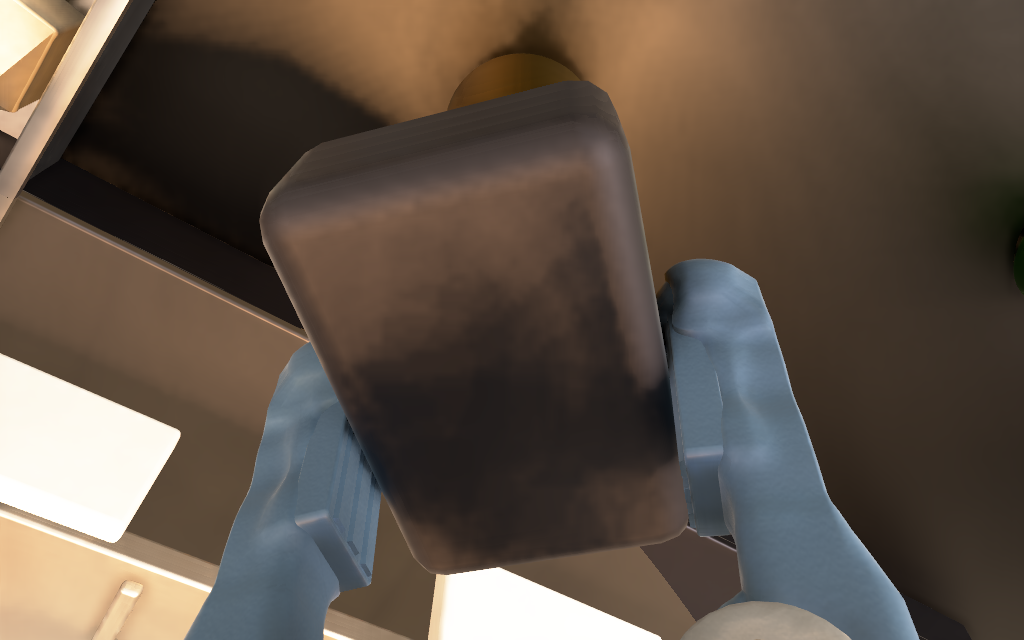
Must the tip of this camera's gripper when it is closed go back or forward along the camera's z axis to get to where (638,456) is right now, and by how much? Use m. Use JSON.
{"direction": "back", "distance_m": 0.021}

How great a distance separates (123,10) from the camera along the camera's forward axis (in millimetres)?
242

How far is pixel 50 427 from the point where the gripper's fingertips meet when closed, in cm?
15.8

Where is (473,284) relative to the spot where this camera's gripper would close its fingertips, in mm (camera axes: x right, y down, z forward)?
(-6, -11, -35)

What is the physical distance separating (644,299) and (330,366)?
1.70 inches

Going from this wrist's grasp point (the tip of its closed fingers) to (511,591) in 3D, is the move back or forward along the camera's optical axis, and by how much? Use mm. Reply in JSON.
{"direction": "forward", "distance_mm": 133}

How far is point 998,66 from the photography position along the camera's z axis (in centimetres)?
29.3

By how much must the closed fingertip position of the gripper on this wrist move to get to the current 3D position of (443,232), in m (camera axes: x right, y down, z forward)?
(-0.009, -0.017, -0.039)

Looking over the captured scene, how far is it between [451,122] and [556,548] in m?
0.07

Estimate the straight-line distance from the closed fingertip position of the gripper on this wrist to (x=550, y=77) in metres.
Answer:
0.17

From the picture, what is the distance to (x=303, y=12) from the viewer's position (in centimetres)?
28.7

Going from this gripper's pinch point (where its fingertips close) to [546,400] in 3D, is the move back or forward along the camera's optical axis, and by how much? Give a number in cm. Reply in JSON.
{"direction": "back", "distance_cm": 2.6}

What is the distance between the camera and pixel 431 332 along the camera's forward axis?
92mm

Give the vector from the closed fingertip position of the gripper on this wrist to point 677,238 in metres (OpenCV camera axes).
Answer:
(0.079, -0.046, 0.218)

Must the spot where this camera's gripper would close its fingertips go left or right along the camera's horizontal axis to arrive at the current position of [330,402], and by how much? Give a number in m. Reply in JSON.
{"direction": "left", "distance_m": 0.030}

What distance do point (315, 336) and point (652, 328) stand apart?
0.04m

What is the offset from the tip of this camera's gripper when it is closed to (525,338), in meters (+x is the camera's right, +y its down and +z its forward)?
(0.001, -0.004, -0.031)

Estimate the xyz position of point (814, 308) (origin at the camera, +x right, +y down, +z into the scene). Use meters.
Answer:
(0.156, -0.006, 0.361)

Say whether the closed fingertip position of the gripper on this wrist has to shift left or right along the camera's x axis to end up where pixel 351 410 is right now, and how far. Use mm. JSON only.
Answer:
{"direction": "left", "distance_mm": 24}

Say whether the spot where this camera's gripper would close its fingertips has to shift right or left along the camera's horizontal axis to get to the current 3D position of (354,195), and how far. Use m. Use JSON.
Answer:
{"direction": "left", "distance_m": 0.020}
